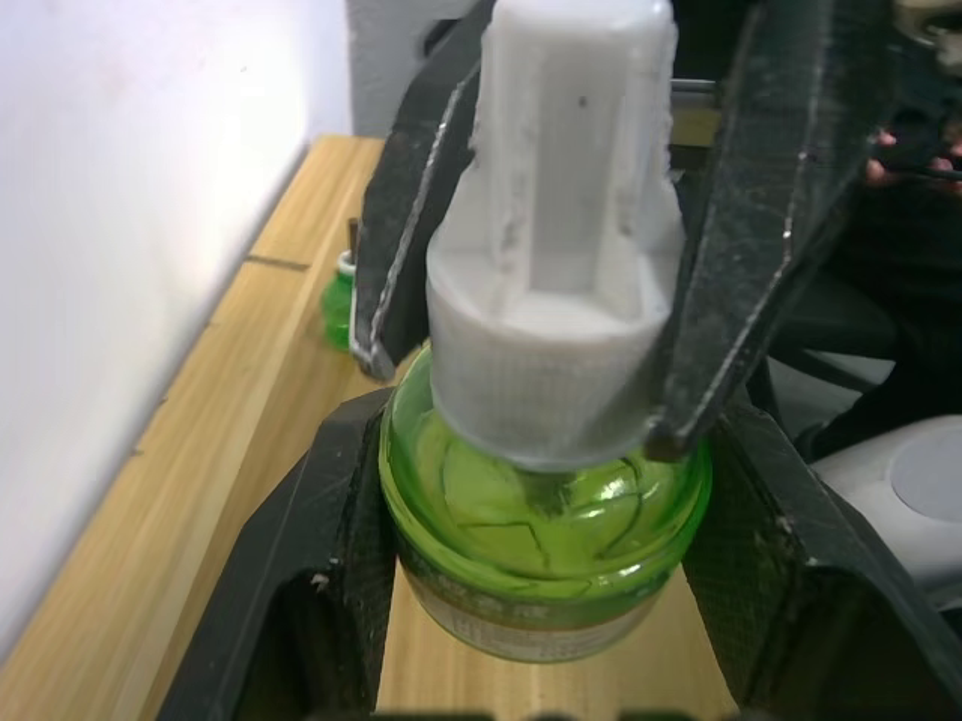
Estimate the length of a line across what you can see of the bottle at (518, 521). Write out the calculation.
Physical span ~ 3.7 cm
Edge pixels: (379, 472), (672, 575)
Span in the image = sqrt((672 - 379)**2 + (575 - 472)**2) = 311 px
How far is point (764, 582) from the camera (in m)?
0.062
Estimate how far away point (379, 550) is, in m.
0.068
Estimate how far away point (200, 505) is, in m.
0.266
